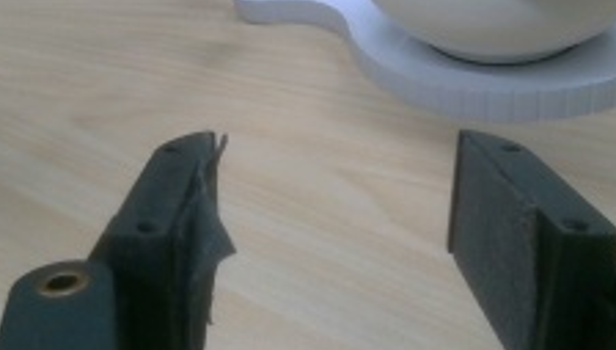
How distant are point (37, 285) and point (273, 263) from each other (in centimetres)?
15.7

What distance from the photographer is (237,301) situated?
0.211 meters

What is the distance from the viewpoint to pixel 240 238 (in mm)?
233

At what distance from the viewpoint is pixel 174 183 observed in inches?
3.30

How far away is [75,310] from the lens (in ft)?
0.206

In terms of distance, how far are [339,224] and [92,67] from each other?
0.211 metres

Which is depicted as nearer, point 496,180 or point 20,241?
point 496,180

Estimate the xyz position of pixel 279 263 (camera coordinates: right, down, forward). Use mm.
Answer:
(-11, 32, 221)

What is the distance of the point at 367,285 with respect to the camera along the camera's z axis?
0.207 meters

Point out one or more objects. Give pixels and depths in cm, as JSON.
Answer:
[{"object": "white bowl", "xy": [512, 1], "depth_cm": 21.1}]

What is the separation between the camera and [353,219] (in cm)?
23.0

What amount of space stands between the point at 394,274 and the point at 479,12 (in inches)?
3.95

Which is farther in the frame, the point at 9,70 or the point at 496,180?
the point at 9,70

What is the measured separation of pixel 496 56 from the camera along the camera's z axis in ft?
0.830

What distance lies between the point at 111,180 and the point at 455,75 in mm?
162

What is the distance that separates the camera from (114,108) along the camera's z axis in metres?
0.319

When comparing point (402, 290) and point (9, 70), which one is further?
point (9, 70)

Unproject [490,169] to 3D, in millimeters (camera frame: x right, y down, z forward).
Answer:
(27, -1, 90)
